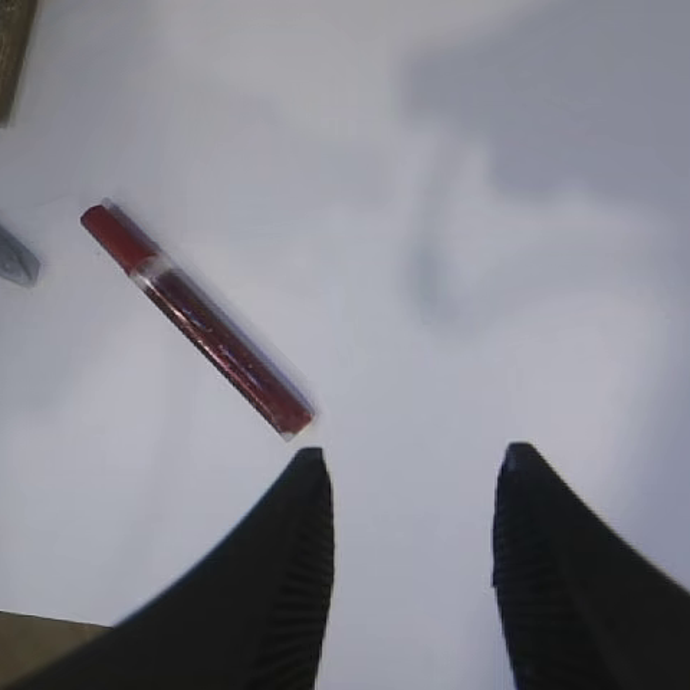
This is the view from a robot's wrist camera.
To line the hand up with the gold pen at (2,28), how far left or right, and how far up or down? That's 0.167 m left and 0.061 m up.
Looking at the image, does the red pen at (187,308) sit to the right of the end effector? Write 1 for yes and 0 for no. 0
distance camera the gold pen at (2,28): About 0.300 m from the camera.
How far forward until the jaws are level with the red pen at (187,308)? Looks like 0.176 m.
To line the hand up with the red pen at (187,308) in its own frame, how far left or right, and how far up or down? Move 0.090 m left and 0.046 m down.
